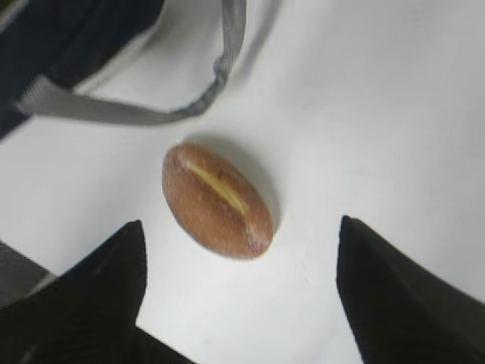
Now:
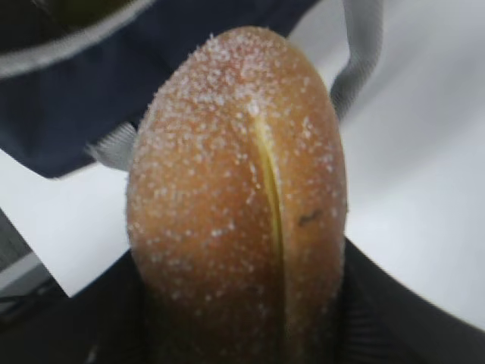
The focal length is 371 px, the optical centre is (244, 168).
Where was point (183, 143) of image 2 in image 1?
moved
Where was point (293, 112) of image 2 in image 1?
moved
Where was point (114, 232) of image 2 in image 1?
[81, 213]
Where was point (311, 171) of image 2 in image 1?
moved
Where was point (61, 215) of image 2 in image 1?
[29, 216]
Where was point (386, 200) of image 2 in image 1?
[308, 93]
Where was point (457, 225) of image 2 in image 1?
[375, 93]
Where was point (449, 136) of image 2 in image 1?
[342, 15]
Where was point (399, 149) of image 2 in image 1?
[304, 42]
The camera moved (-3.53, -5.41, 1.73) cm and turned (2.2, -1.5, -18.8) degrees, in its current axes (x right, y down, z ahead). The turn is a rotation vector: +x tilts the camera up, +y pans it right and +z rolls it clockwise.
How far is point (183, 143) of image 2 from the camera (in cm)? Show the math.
Match in image 1: it moved, so can't triangulate
Estimated depth ≈ 7.8 cm
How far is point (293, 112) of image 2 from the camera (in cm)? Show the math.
Match in image 1: it moved, so can't triangulate
Estimated depth ≈ 7.6 cm
